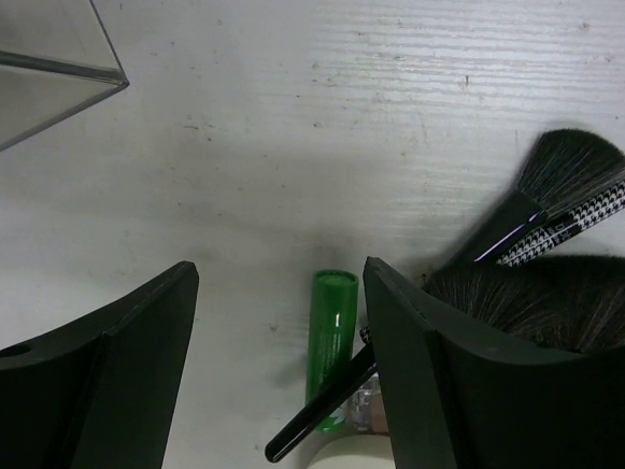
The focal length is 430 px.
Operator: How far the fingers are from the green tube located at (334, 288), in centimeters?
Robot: Distance is 3.0 cm.
